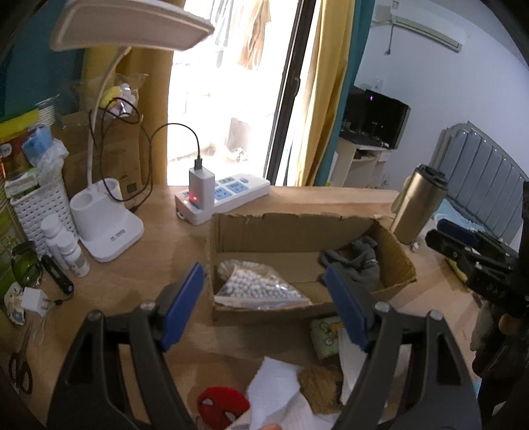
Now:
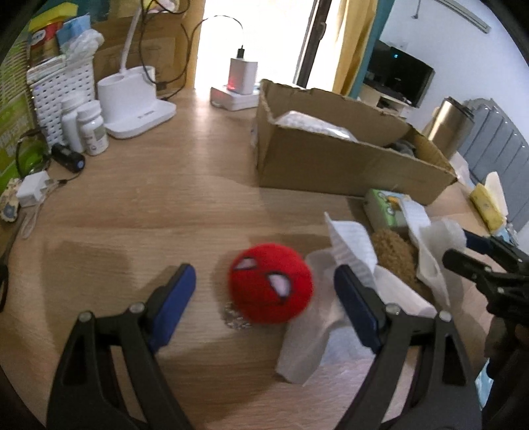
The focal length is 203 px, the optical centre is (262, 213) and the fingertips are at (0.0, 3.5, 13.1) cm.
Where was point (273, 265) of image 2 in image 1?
[225, 405]
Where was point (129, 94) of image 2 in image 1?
[100, 216]
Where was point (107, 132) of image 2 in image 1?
[87, 255]
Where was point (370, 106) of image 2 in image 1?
[329, 212]
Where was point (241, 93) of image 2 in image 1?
[202, 207]
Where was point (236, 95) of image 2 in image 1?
[197, 211]
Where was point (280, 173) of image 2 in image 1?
[229, 322]
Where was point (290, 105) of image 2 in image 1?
[244, 234]
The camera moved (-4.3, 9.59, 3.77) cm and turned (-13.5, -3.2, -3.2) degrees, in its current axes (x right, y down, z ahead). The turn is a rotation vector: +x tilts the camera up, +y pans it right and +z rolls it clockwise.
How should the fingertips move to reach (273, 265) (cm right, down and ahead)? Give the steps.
Same point in image 1: (225, 405)
Lens distortion: too large to triangulate
Estimated depth ≈ 10.4 cm
Right of the camera = (x - centre x) · depth / focal length = (273 - 262) · 10.4 / 203 = 0.6 cm
Down from the camera = (y - centre y) · depth / focal length = (265 - 213) · 10.4 / 203 = 2.7 cm
From the fingertips = (right, down, depth) - fingertips = (0.6, 2.7, 10.4) - (0.0, 3.5, 13.1) = (0.6, -0.8, -2.7) cm
Would closing now pinch that exact spot? maybe
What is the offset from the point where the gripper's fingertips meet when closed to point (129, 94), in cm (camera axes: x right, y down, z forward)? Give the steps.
Same point in image 1: (100, 216)
Lens distortion: too large to triangulate
Estimated depth ≈ 19.1 cm
Right of the camera ≈ -17.7 cm
Down from the camera ≈ -15.8 cm
From the fingertips = (right, down, depth) - fingertips = (-17.7, -15.8, 19.1) - (0.0, 3.5, 13.1) = (-17.7, -19.3, 6.0) cm
Would closing now pinch that exact spot? no
